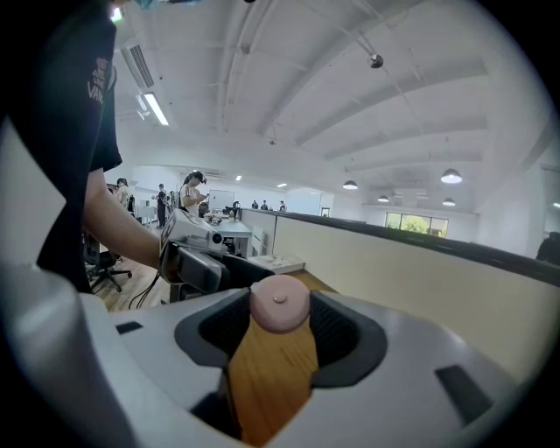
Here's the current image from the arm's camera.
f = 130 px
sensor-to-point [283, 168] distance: 4.2 meters
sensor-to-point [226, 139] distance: 3.4 meters
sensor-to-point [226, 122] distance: 3.0 meters
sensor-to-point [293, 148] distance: 4.1 meters
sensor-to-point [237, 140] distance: 3.5 meters
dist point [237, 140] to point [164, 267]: 4.5 meters
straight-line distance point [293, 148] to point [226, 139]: 2.2 meters
